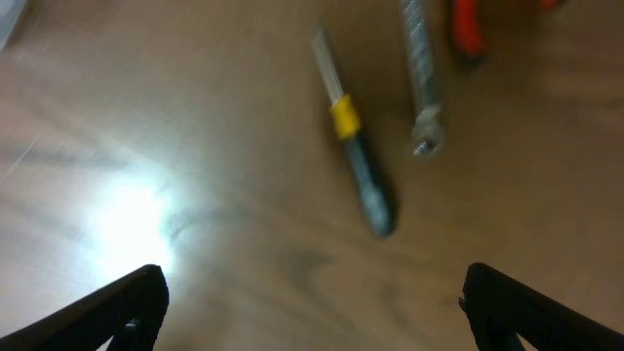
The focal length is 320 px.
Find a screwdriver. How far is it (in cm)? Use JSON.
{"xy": [347, 125], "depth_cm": 20.9}
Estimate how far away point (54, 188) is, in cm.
21.1
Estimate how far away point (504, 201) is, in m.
0.24
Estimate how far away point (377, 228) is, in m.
0.22
